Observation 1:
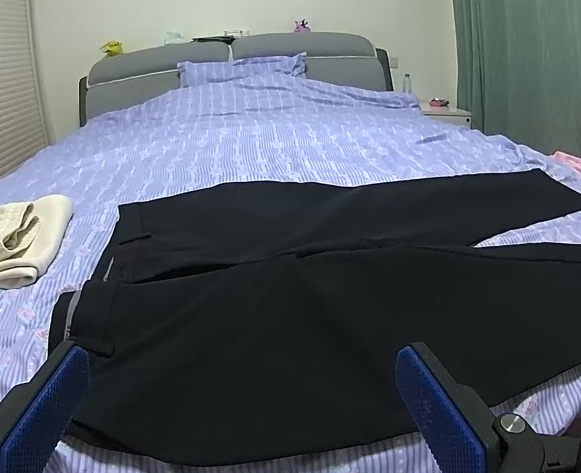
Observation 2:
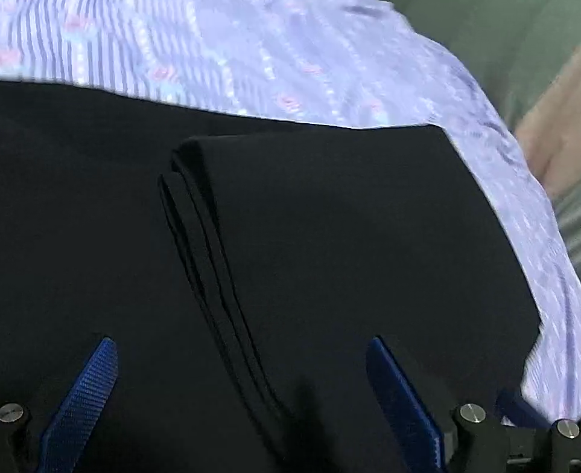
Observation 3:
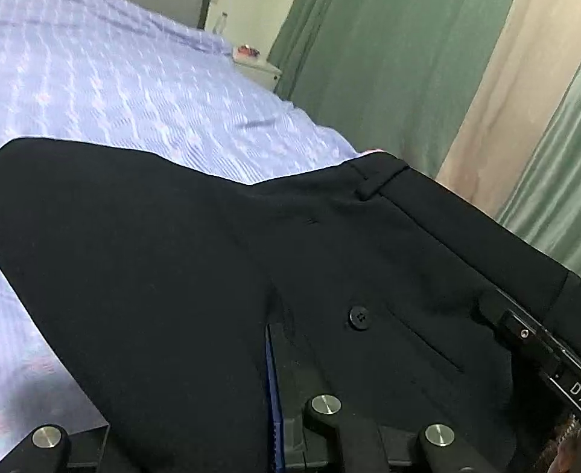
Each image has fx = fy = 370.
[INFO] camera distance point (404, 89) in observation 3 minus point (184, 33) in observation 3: 233 mm
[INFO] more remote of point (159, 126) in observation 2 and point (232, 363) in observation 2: point (159, 126) in observation 2
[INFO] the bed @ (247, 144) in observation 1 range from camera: 948 mm
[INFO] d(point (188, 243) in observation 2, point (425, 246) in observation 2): 146 mm
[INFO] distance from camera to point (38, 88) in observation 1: 2039 mm
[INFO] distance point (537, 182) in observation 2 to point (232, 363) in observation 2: 699 mm
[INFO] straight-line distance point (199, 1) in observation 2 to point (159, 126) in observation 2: 202 mm
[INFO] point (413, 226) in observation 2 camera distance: 221 mm
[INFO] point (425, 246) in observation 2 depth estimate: 218 mm
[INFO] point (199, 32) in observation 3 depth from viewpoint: 1357 mm
